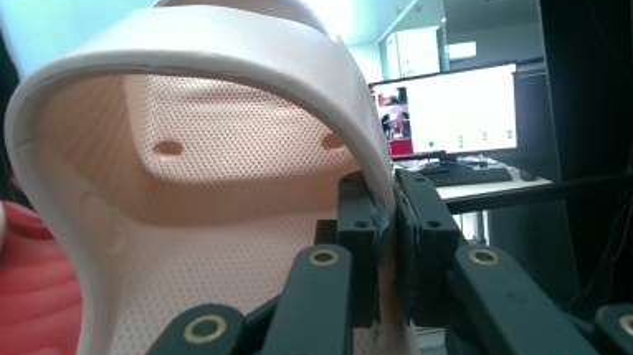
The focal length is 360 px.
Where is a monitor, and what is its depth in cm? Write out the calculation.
Position in the image: (458, 108)
Opposite edges: (442, 73), (454, 157)
Size in the image = √((454 − 442)² + (157 − 73)²) = 85 px
True size ≈ 35.8 cm
Depth = focal length × true size ÷ size in the image = 360 × 35.8 ÷ 85 = 151.6 cm
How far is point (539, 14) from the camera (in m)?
1.064
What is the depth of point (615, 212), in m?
1.163
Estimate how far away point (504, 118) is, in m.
1.464
